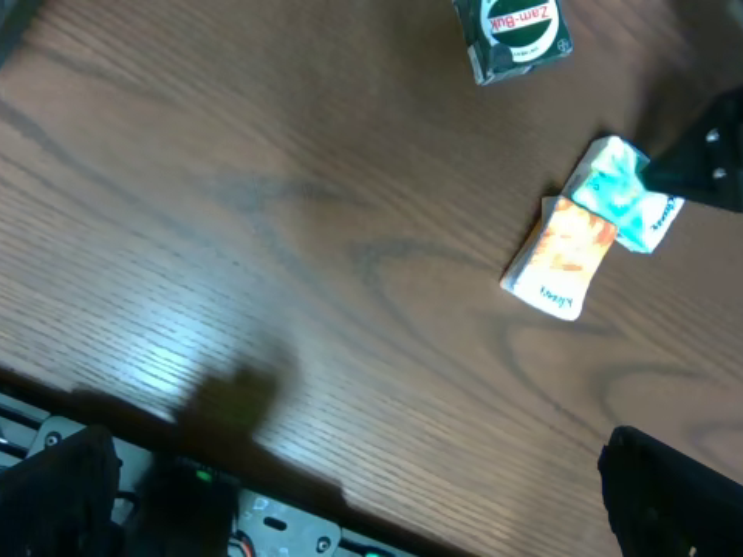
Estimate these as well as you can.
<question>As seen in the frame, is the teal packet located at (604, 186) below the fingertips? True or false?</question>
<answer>false</answer>
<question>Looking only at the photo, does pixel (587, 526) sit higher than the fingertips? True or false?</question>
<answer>false</answer>
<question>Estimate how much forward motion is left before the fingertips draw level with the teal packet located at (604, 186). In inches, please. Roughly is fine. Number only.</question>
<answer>10</answer>
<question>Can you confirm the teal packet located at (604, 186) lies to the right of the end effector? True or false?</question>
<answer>true</answer>
